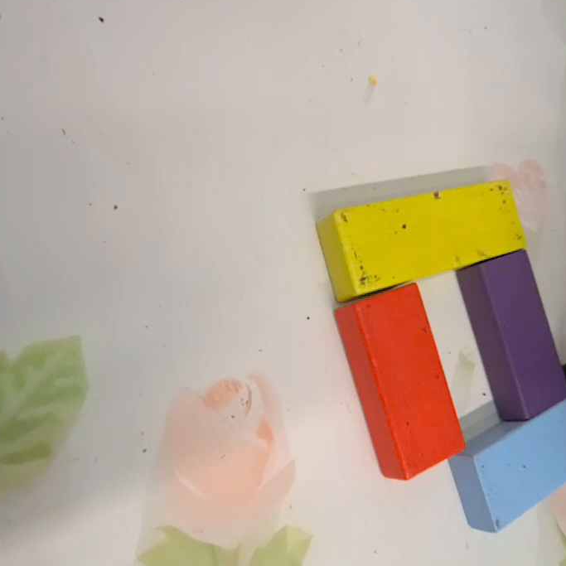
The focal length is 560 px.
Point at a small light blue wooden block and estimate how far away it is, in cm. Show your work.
Location: (520, 459)
Opposite edges: (497, 424), (543, 499)
Apparent size = √((543 - 497)² + (499 - 424)²) = 88 px
Actual size ≈ 3.3 cm
Depth = focal length × actual size / apparent size = 560 × 3.3 / 88 = 21.0 cm
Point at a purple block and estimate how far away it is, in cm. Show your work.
Location: (509, 317)
Opposite edges: (490, 259), (537, 415)
Apparent size = √((537 - 490)² + (415 - 259)²) = 163 px
Actual size ≈ 6.1 cm
Depth = focal length × actual size / apparent size = 560 × 6.1 / 163 = 21.0 cm
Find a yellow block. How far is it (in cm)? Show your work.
Location: (398, 242)
Opposite edges: (410, 197), (432, 274)
Apparent size = √((432 - 410)² + (274 - 197)²) = 80 px
Actual size ≈ 2.8 cm
Depth = focal length × actual size / apparent size = 560 × 2.8 / 80 = 19.6 cm
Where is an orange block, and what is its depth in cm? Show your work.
Location: (414, 428)
Opposite edges: (374, 294), (426, 469)
Apparent size = √((426 - 374)² + (469 - 294)²) = 183 px
Actual size ≈ 6.0 cm
Depth = focal length × actual size / apparent size = 560 × 6.0 / 183 = 18.4 cm
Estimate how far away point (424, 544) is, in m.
0.21
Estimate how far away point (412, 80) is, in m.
0.24
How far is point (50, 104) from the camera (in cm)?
17.0
